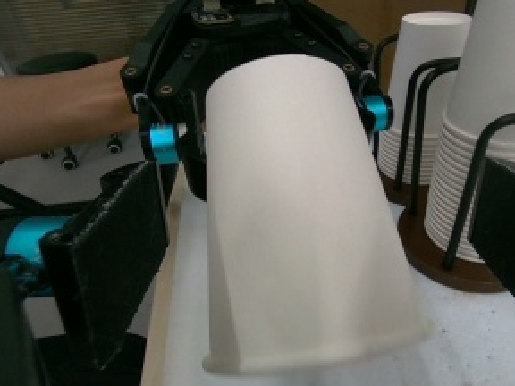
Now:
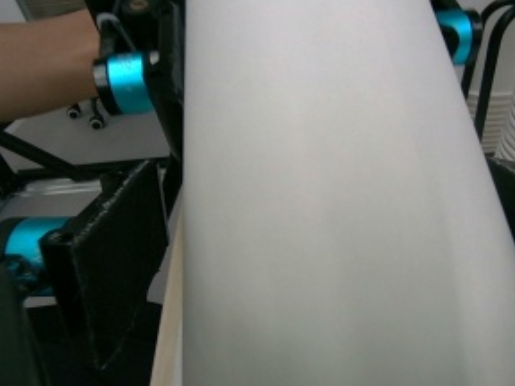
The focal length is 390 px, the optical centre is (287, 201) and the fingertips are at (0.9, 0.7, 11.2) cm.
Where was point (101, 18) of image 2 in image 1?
[136, 96]
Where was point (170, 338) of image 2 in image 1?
[158, 348]
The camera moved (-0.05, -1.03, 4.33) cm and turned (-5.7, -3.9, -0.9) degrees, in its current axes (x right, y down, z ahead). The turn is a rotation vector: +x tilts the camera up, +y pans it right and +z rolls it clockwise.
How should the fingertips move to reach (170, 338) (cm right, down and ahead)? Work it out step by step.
Same point in image 1: (158, 348)
Lens distortion: small
Without the rotation = (158, 348) rotated by (5.7, 3.9, 0.9) degrees = (188, 301)
Shift in y = 301 − 338 = -37 px
Pixels from centre = 301 − 201 = 100 px
Depth = (focal length × move down − pixels from centre × move ahead) ÷ shift = (390 × (-1.03) − 100 × 4.33) ÷ (-37) = (-401.7 − 433) ÷ (-37) = -834.7 ÷ (-37) = 22.6 cm
Right of the camera = (x − centre x) × depth ÷ focal length = (170 − 287) × 22.6 ÷ 390 = -6.8 cm
Down from the camera = (y − centre y) × depth ÷ focal length = (338 − 201) × 22.6 ÷ 390 = 7.9 cm
From the fingertips = (right, down, depth) − fingertips = (-6.8, 7.9, 22.6) − (0.9, 0.7, 11.2) = (-7.7, 7.2, 11.4) cm
Would the fingertips close on that exact spot? no
